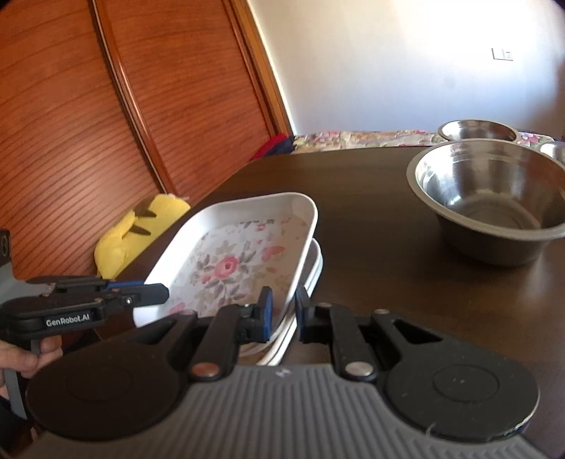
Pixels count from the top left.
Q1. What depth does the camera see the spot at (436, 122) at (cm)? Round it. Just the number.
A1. 162

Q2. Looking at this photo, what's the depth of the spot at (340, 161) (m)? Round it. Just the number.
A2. 0.42

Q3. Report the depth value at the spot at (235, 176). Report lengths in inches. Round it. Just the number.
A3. 21

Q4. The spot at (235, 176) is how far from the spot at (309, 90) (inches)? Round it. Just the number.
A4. 74

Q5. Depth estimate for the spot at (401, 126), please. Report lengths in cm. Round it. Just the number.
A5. 181

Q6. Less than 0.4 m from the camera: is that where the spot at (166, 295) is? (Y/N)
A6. Y

